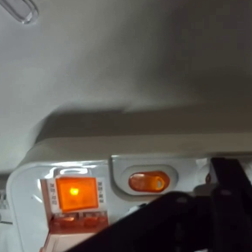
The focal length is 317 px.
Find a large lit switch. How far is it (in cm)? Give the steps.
Location: (77, 194)
Endpoints: (57, 195), (97, 190)
Apparent size = √((97 − 57)² + (195 − 190)²) = 40 px
Actual size ≈ 2.1 cm
Depth = focal length × actual size / apparent size = 317 × 2.1 / 40 = 16.6 cm
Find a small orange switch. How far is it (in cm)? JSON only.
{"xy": [149, 182], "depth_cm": 16.6}
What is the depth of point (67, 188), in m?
0.164
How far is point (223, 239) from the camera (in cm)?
9.2
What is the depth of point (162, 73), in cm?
18.5
